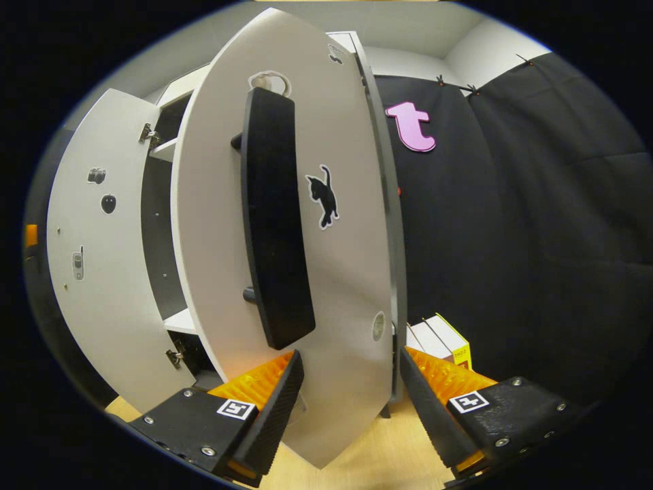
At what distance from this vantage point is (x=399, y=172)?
2.175ft

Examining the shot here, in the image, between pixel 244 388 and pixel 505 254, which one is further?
pixel 505 254

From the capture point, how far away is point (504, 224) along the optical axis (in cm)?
63.7

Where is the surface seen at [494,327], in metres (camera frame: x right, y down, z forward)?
(0.676, 0.379, 0.620)

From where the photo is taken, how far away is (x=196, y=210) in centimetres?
10.1

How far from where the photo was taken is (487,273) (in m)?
0.64

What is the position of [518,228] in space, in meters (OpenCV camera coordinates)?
(0.748, -0.082, 0.594)

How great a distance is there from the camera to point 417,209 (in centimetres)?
66.1

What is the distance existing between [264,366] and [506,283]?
913 millimetres

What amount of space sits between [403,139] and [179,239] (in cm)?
80.3

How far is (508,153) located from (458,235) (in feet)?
1.69

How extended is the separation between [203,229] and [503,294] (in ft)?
3.14

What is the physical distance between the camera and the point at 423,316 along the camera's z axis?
0.66 meters

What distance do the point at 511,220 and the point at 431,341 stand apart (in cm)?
67.7

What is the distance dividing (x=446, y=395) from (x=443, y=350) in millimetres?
328

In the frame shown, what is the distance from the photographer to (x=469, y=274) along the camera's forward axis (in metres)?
0.65

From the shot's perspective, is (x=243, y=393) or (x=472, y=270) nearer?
(x=243, y=393)

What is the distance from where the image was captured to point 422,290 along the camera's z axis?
2.154ft

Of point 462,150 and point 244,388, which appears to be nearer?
point 244,388

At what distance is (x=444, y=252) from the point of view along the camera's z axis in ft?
2.15

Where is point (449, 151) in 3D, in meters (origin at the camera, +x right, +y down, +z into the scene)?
(0.472, -0.422, 0.668)
